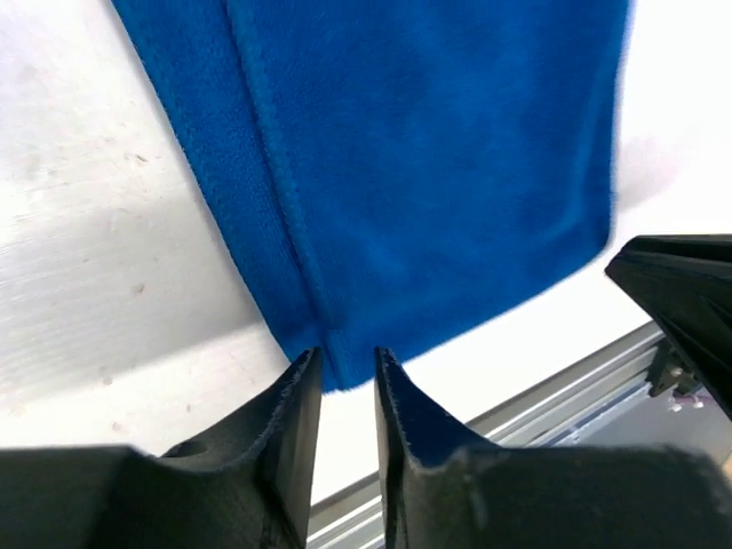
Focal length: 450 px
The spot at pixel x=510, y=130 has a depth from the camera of 16 cm.
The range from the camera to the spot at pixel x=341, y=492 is 25 cm.
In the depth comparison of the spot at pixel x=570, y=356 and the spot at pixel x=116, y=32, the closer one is the spot at pixel x=116, y=32.
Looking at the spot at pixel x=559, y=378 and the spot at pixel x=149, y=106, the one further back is the spot at pixel x=559, y=378.
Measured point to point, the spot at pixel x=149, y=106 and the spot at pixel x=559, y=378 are 29 cm apart.
